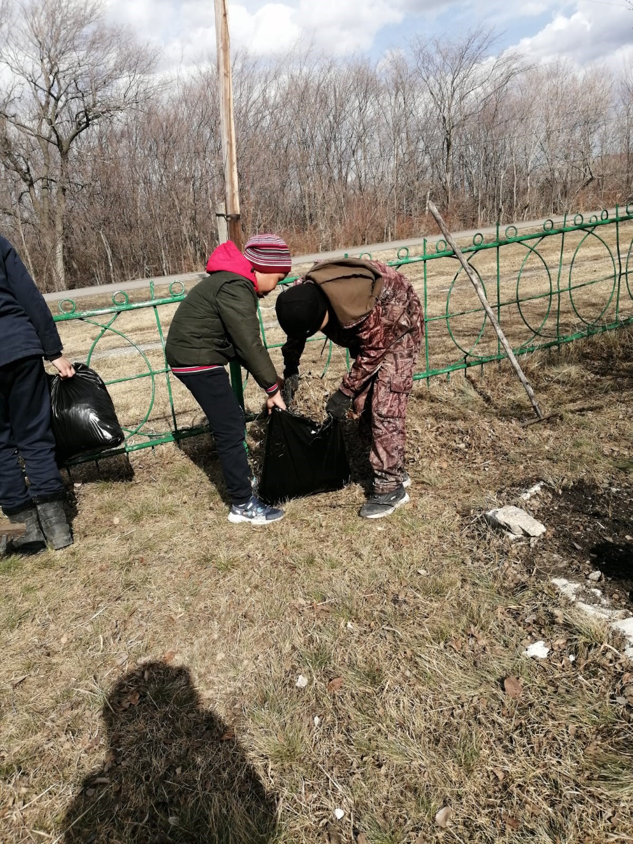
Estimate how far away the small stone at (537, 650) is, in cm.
204.3
